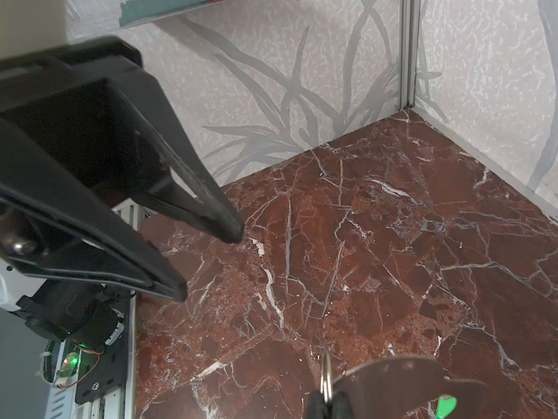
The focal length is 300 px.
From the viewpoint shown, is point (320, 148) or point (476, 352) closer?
point (476, 352)

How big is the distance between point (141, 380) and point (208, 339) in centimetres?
10.8

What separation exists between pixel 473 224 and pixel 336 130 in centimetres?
44.0

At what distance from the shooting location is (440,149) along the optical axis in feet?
2.038

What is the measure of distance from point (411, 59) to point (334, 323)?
62.7 centimetres

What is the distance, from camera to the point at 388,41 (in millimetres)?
710

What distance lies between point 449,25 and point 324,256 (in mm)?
503

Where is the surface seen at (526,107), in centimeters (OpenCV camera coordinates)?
(42.9, -16.5, 47.4)

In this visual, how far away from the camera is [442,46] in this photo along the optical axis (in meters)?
0.621

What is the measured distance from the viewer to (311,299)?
1.563ft

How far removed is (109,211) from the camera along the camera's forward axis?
4.65 inches

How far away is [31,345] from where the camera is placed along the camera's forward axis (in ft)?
1.912

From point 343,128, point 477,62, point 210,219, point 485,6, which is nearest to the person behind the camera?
point 210,219

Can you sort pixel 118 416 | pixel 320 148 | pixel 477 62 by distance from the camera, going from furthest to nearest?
pixel 320 148
pixel 477 62
pixel 118 416

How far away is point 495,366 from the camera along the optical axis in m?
0.333

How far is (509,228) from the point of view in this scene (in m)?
0.450

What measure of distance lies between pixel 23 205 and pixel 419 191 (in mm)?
573

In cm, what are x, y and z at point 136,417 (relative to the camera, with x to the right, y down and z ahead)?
(-19.5, 27.3, 43.9)

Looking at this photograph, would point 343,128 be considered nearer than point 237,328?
No

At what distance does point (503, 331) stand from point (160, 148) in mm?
448

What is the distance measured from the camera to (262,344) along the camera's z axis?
45.1 cm

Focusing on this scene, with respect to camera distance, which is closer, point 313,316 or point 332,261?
point 313,316

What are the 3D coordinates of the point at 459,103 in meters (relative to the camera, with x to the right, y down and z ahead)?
(0.398, -0.217, 0.626)
